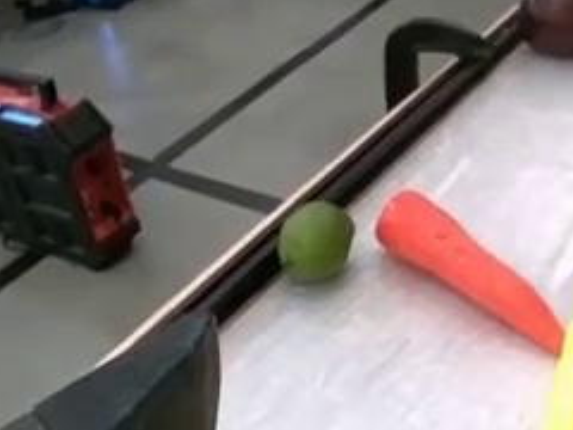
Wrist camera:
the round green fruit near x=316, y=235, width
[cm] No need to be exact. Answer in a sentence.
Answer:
In reality, the round green fruit near x=316, y=235 is 4 centimetres wide.
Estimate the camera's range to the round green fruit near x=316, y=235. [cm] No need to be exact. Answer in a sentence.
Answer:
From the viewpoint of this photo, the round green fruit near x=316, y=235 is 48 centimetres away.
